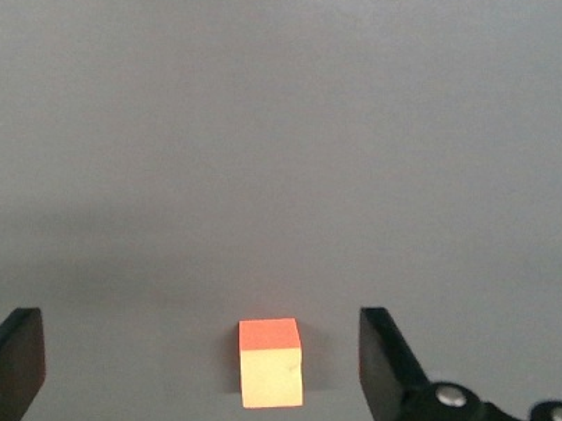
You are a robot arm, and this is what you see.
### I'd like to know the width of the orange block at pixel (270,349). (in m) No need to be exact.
0.06 m

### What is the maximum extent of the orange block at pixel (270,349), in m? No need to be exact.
0.08 m

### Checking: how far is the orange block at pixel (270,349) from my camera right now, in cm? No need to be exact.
53 cm

